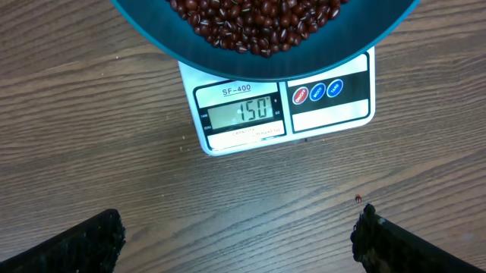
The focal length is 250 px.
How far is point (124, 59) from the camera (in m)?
0.21
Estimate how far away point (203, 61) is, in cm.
12.5
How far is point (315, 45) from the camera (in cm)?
15.6
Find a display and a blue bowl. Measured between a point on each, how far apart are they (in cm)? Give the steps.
Display: at (250, 110), depth ≈ 20.5 cm
Blue bowl: at (368, 19), depth ≈ 13.3 cm
Gap across the image ≈ 7.5 cm
Depth gap = 20.5 - 13.3 = 7.2 cm
Straight-line distance = √(gap across the image² + depth gap²) = √(7.5² + 7.2²) = 10.4 cm
